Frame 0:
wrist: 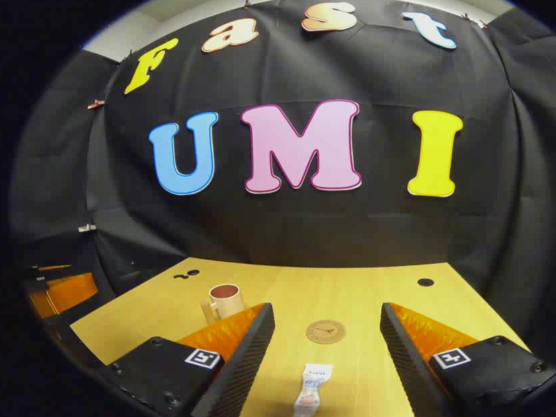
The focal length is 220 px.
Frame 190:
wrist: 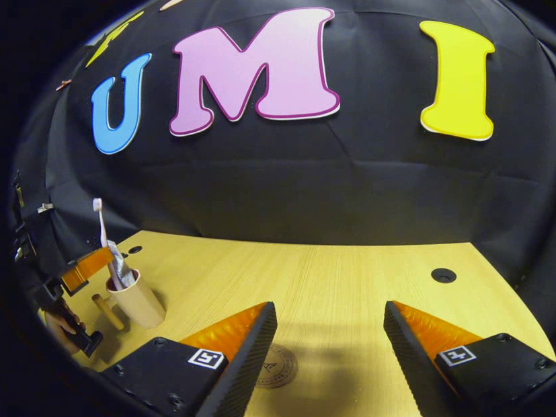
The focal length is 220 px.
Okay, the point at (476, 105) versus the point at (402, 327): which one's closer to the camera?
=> point at (402, 327)
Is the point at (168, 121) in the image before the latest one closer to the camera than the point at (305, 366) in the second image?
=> no
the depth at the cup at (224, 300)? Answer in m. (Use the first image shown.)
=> 0.417
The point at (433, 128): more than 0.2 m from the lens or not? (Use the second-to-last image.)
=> yes
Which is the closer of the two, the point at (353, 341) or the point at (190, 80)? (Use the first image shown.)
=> point at (353, 341)
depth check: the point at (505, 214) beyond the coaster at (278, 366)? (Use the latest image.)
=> yes
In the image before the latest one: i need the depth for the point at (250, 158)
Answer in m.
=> 0.678
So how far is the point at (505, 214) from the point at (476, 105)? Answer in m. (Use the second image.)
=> 0.298
